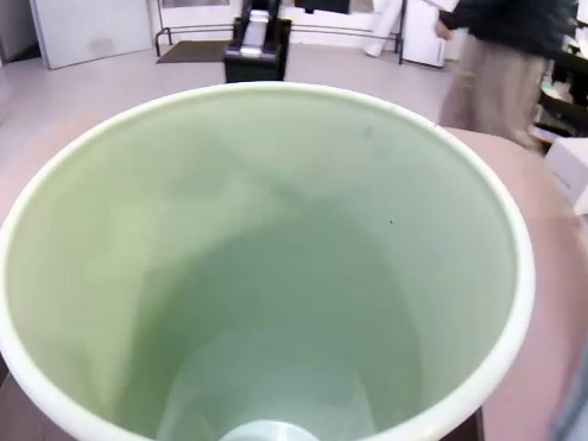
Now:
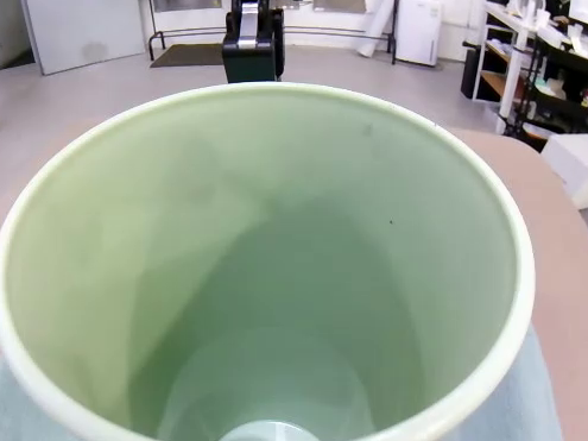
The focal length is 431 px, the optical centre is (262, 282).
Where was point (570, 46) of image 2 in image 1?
[578, 50]
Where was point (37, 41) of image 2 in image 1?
[44, 35]
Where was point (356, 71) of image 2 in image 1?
[363, 71]
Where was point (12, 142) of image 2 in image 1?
[17, 135]
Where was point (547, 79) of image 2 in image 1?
[553, 82]
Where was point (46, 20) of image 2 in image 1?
[54, 15]
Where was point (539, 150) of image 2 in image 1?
[544, 153]
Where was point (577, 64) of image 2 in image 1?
[585, 68]
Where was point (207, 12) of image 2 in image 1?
[214, 9]
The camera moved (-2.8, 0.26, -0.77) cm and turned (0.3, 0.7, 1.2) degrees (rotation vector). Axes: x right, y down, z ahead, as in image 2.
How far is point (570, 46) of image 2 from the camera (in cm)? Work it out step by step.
Match in image 1: (578, 50)
Lens distortion: too large to triangulate
Depth ≈ 160.5 cm
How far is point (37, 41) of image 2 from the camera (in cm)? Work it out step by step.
Match in image 1: (44, 35)
Lens distortion: too large to triangulate
Depth ≈ 315.4 cm
